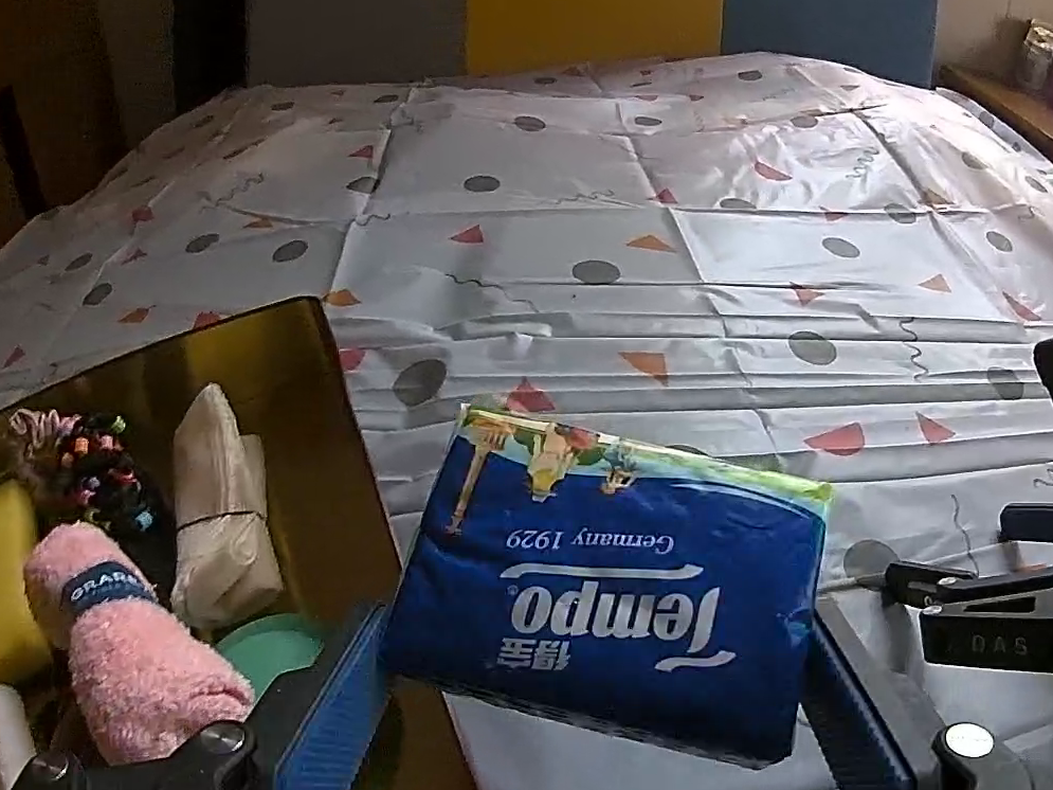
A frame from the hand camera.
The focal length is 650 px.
The blue Tempo tissue pack measures 7.0cm across.
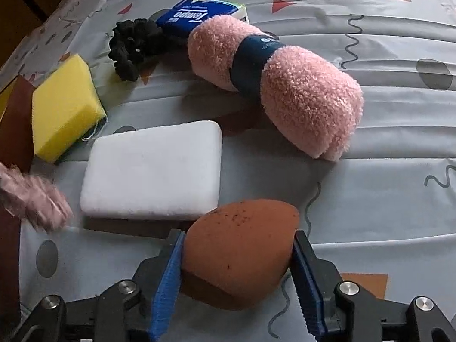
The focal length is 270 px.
The brown makeup sponge seen at (237, 250) measures 4.4cm across.
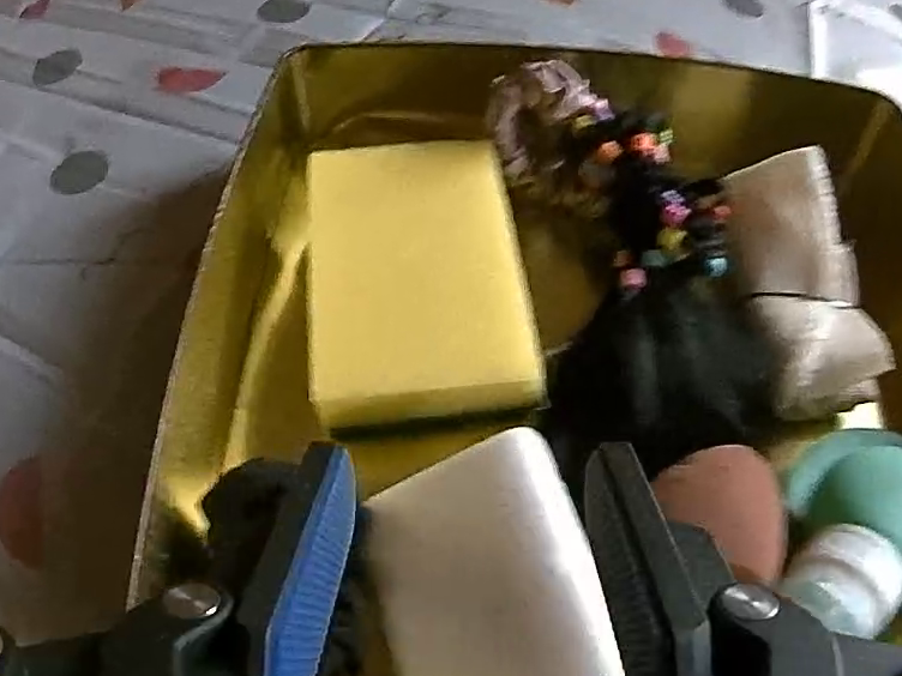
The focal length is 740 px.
The yellow sponge seen at (421, 300) measures 6.9cm across.
